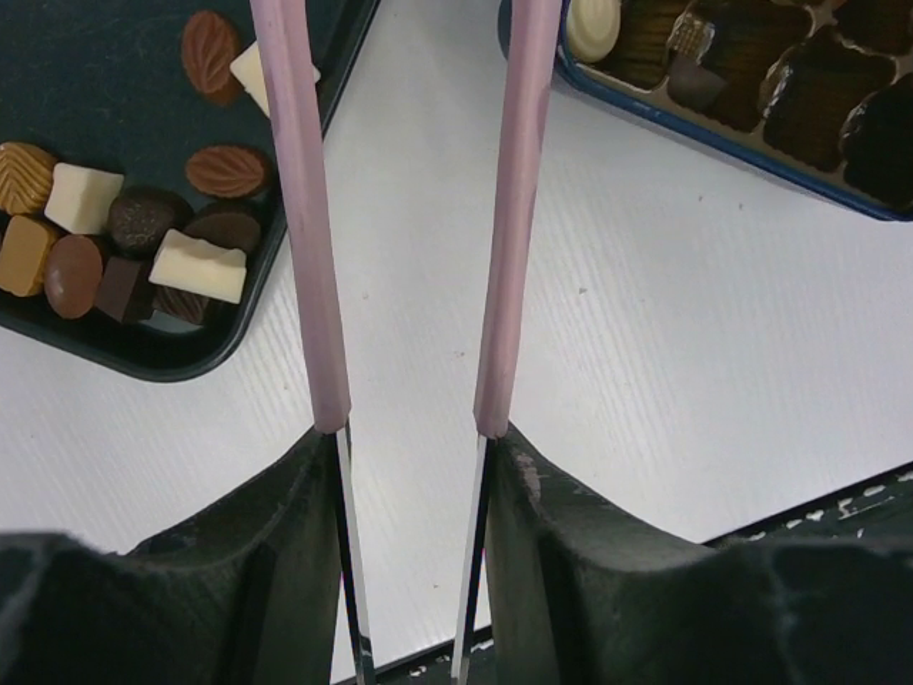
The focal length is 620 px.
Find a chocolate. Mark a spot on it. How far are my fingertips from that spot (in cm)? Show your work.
Where the fingertips would meet: pixel (413, 422), depth ~ 14.9 cm
Chocolate: pixel (64, 214), depth ~ 24.5 cm
Ahead = object depth - fingertip depth = 24.5 - 14.9 = 9.6 cm
Right of the fingertips ~ -14.1 cm
Down from the fingertips ~ -7.1 cm
Distance = sqrt(ahead**2 + right**2 + down**2) = sqrt(9.6**2 + (-14.1)**2 + (-7.1)**2) = 18.5 cm
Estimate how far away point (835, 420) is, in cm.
31.6
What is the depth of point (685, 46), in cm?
24.0
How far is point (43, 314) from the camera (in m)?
0.260
